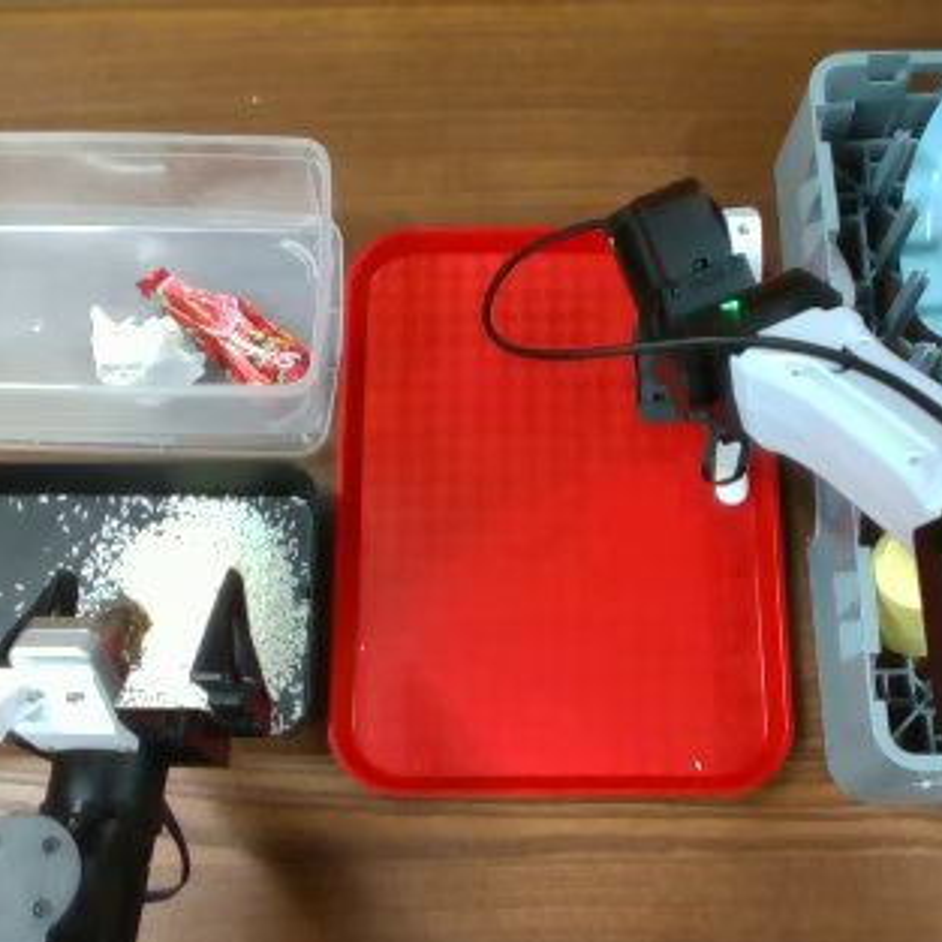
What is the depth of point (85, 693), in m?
0.693
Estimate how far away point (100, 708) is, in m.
0.697
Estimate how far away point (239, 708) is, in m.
0.701
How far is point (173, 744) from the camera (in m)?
0.696
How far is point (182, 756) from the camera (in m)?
0.717
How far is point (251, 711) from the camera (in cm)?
70.9
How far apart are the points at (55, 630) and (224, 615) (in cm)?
11.1
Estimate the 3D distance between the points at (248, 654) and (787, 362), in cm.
32.4
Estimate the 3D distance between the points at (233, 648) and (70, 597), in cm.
12.2
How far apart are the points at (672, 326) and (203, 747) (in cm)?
33.4
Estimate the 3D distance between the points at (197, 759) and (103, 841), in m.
0.069
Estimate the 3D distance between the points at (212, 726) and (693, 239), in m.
0.363
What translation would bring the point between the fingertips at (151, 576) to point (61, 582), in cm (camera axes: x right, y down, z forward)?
-4.9, 0.3, -0.1
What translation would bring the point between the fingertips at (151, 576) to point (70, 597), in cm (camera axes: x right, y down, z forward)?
-4.8, 1.2, 0.9
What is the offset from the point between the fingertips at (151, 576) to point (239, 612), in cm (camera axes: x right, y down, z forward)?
5.1, 1.9, -1.3
